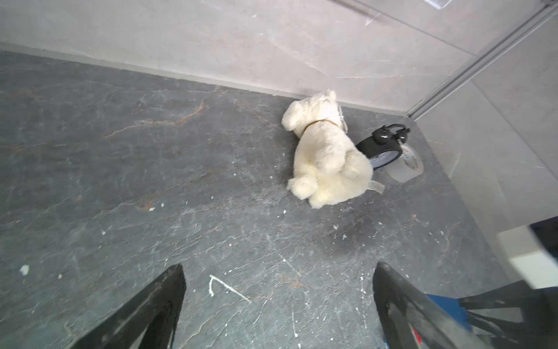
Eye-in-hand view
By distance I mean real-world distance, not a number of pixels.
Question: The spot at 339,12 to the spot at 485,62, how far?
Answer: 543 millimetres

Question: Out of the spot at 485,62 and the spot at 285,117, which one is the farther away?
Answer: The spot at 485,62

Question: If you stretched a string from the spot at 332,134 straight to the spot at 285,117, how long would it be?
Answer: 129 millimetres

Question: For this image, determine the depth of the spot at 47,268.
Answer: 228 millimetres

Question: Distance, the spot at 47,268 to the spot at 62,144?
Answer: 163 millimetres

Question: What's the depth to the spot at 339,12?
Answer: 416 millimetres

Question: In this picture, how far from the camera is the spot at 495,328?
Answer: 166 millimetres

